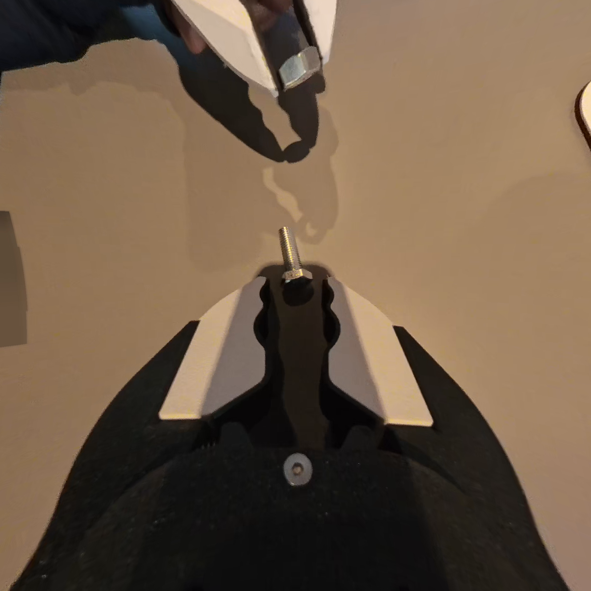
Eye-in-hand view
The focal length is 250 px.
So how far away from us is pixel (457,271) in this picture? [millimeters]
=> 142
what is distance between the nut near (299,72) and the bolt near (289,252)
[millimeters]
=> 79
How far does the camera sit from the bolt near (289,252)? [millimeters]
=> 144
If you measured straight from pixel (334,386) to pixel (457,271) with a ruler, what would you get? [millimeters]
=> 115
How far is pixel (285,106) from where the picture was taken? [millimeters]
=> 176
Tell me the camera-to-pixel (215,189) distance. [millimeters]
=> 170
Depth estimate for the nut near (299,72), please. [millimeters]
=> 99
